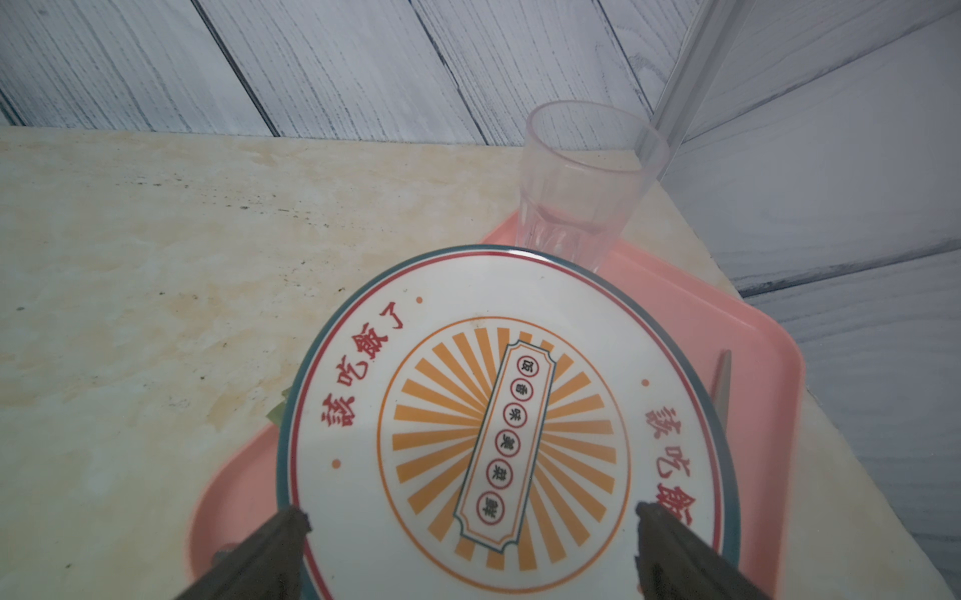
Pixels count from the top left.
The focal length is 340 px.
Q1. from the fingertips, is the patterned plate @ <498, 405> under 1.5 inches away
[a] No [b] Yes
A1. a

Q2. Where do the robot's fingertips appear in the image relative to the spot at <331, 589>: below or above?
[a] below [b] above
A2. b

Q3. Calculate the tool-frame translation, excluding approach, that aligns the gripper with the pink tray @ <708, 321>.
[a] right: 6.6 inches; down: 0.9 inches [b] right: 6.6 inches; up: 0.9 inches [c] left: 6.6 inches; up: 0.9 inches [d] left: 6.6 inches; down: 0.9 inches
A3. a

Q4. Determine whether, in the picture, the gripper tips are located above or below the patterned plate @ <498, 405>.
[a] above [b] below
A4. b

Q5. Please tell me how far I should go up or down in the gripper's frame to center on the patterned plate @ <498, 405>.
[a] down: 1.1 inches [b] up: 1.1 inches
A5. a

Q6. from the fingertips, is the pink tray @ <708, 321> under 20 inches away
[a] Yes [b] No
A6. a

